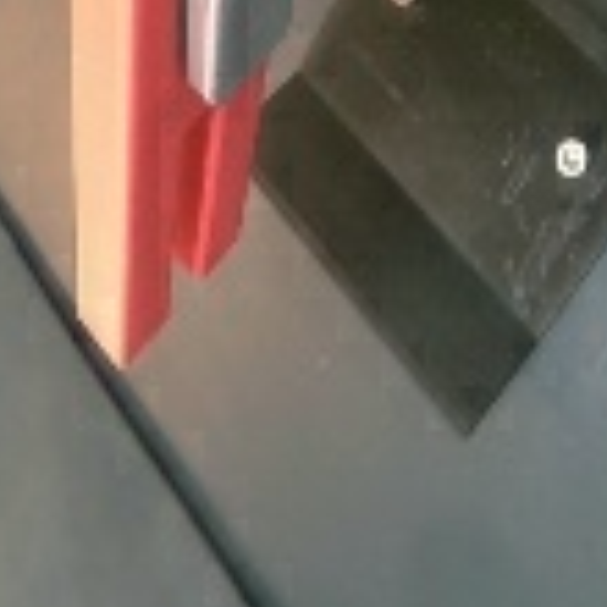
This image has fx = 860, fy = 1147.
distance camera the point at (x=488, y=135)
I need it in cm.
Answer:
32.7 centimeters.
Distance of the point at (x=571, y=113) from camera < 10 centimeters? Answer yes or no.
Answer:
No.
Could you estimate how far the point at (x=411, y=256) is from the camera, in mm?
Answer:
332 millimeters.
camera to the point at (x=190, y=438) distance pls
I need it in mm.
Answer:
402 millimeters.
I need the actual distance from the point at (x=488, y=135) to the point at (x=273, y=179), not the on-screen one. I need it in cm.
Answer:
7.9 centimeters.
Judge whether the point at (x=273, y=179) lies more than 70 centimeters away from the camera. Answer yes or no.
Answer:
No.
